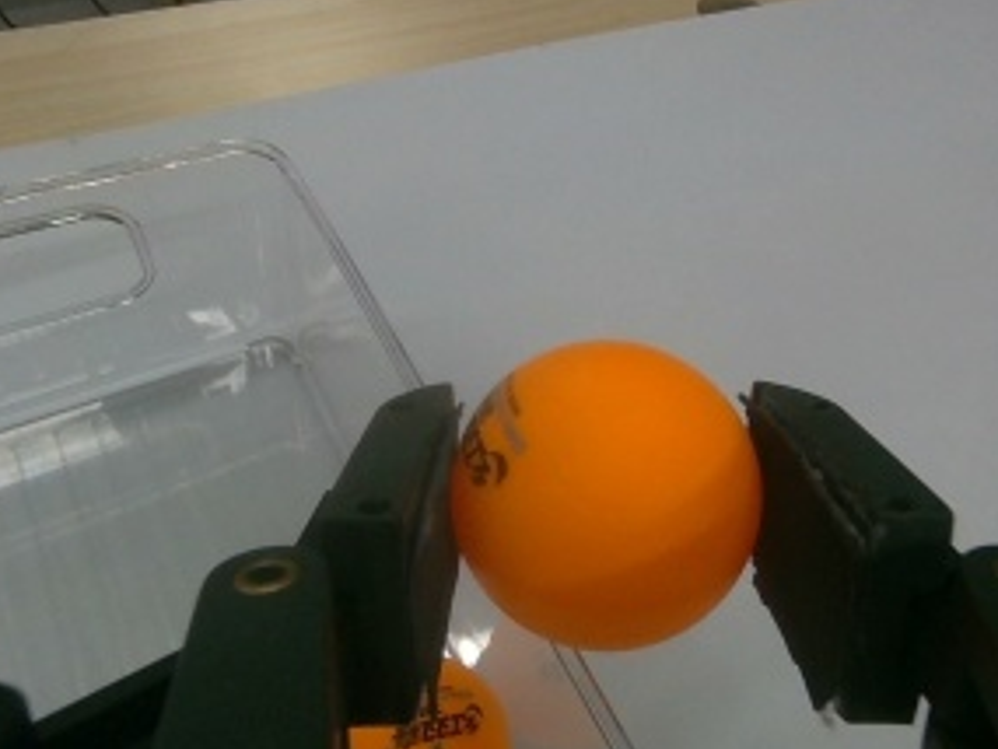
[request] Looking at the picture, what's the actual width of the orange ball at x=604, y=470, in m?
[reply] 0.032 m
